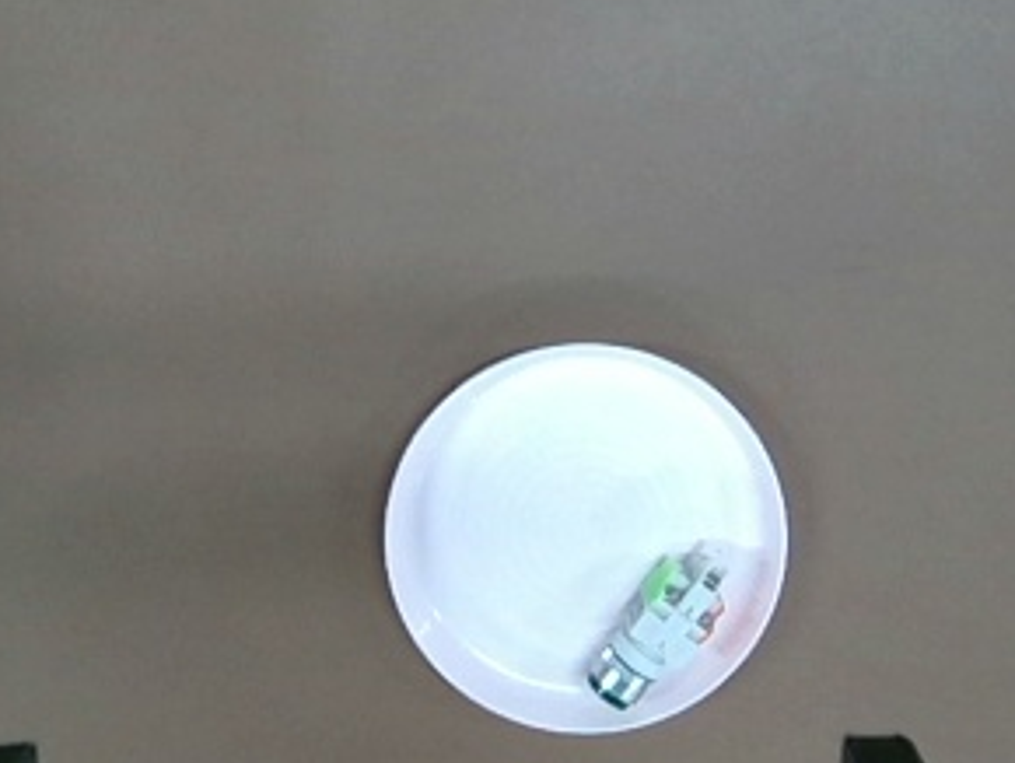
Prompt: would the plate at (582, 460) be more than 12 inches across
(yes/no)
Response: No.

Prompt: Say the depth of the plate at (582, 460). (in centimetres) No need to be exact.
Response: 62 centimetres.

